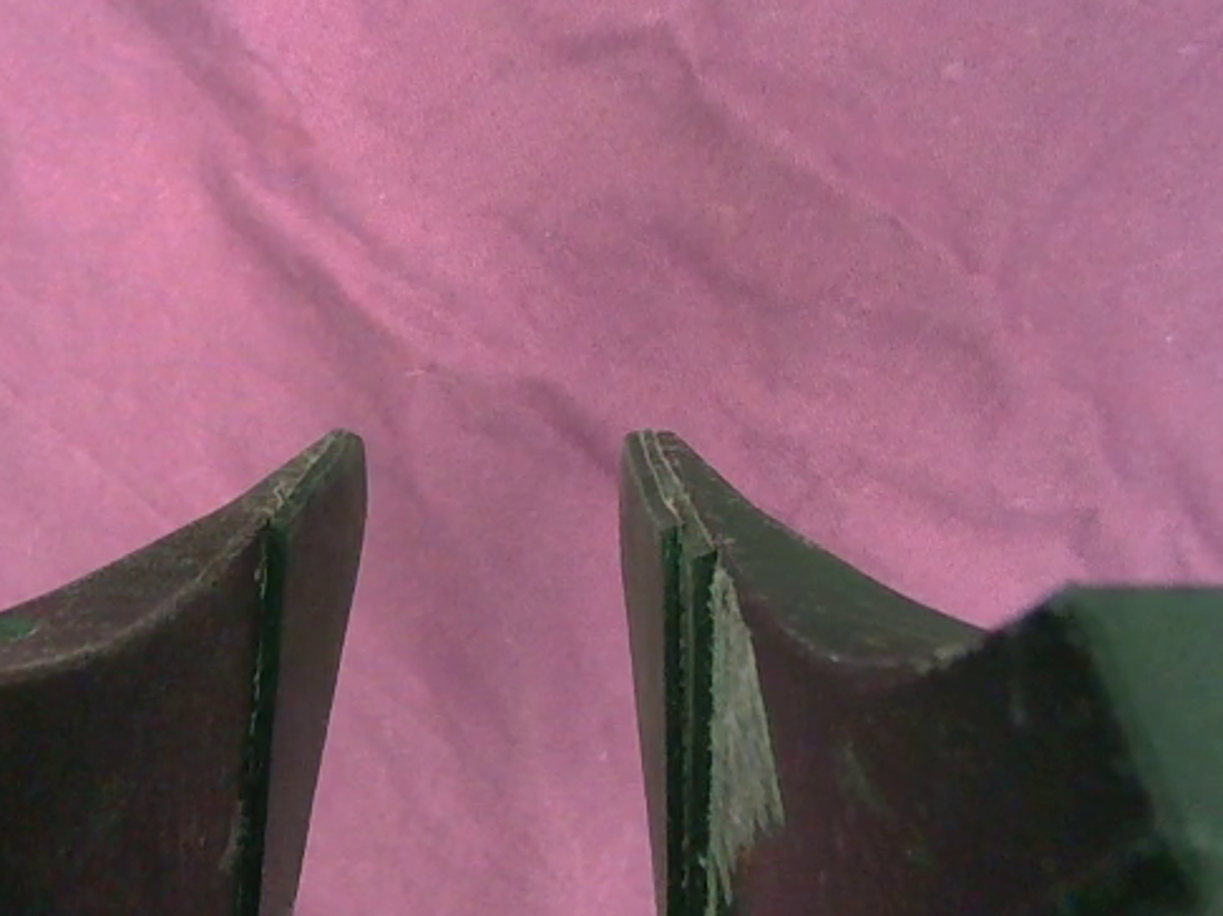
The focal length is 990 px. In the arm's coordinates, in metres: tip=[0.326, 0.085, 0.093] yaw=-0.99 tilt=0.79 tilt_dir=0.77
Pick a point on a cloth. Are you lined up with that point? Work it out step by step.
Cloth: pixel (834, 101)
Spot straight below the gripper: (560, 374)
Gap right in the image ≈ 0.058 m
Gap up in the image ≈ 0.059 m
Image right, in the arm's axes = (cos(yaw), sin(yaw)) = (cos(-0.99), sin(-0.99)) = (0.549, -0.836)
Image up, in the arm's axes = (-sin(yaw), cos(yaw)) = (0.836, 0.549)
Move = gap right · image right + gap up · image up = 0.058 · (0.549, -0.836) + 0.059 · (0.836, 0.549) = (0.081, -0.016) m
Goal = tip + move = (0.326, 0.085) + (0.081, -0.016) = (0.407, 0.069) m
Distance to move = √(0.081² + (-0.016)²) = 0.083 m
Lined up (within 0.02 m)? 0.083 ≥ 0.02, so no
